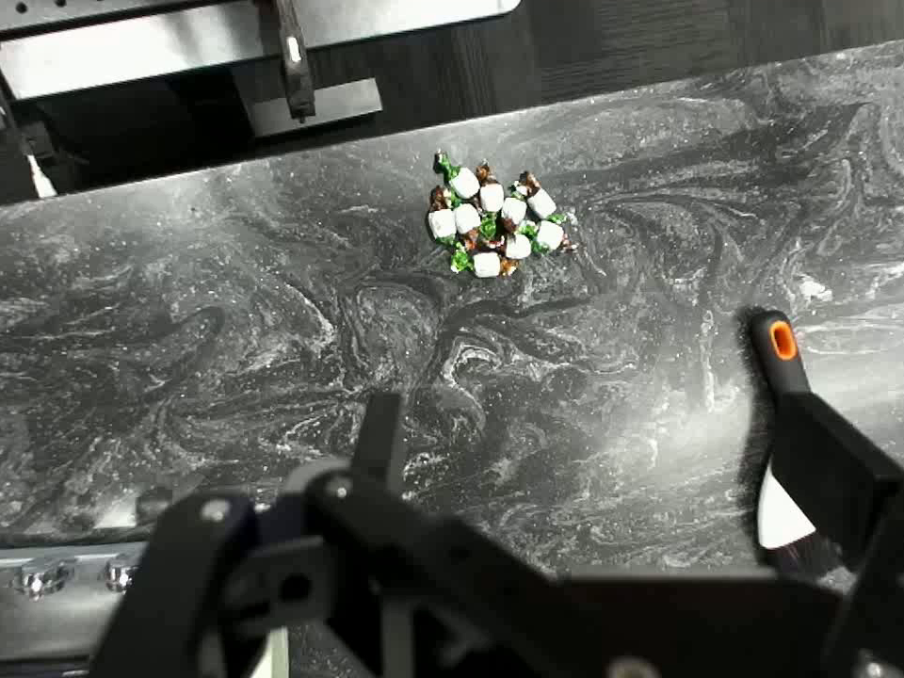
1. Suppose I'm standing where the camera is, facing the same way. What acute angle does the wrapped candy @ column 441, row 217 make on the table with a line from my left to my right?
approximately 87 deg
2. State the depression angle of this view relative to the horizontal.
approximately 73 deg
